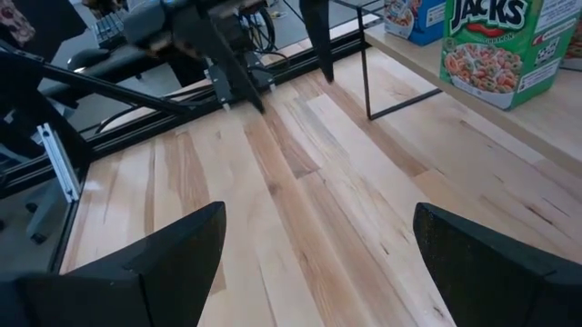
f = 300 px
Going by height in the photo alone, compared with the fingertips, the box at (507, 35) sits higher.
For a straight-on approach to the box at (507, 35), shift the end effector 134 millimetres to the right and 69 millimetres up.
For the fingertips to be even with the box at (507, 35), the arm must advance 121 millimetres.
